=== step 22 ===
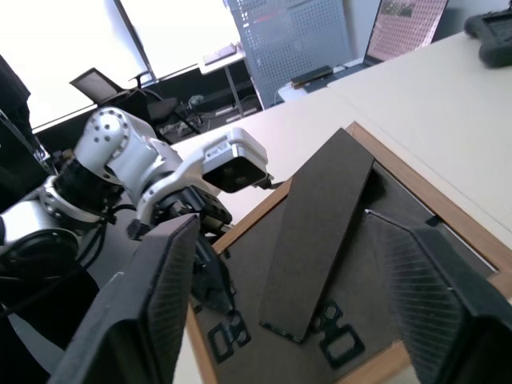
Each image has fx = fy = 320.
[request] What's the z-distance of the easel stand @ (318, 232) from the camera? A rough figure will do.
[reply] I'd estimate 20 cm.
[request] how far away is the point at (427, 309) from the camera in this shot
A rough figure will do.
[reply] Approximately 7 cm.
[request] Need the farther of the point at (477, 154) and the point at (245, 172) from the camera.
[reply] The point at (477, 154) lies farther out.
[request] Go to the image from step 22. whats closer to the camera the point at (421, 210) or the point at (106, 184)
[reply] That would be the point at (421, 210).
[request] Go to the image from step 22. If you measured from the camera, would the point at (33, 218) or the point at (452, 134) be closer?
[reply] The nearer one is the point at (33, 218).
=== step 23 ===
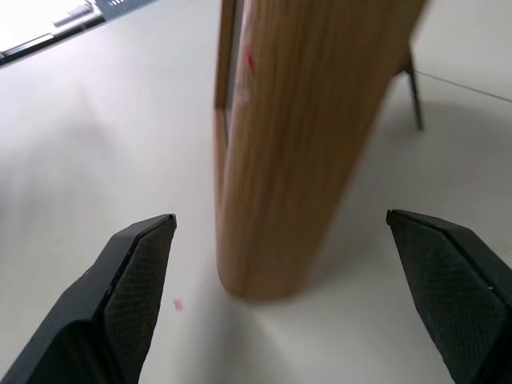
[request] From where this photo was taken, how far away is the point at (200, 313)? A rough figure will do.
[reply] Maybe 12 cm.
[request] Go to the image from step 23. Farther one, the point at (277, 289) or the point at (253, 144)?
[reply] The point at (277, 289) is further away.
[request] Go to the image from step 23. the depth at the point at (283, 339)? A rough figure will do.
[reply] 11 cm or so.
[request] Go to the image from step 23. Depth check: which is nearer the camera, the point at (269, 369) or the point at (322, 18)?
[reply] That would be the point at (322, 18).
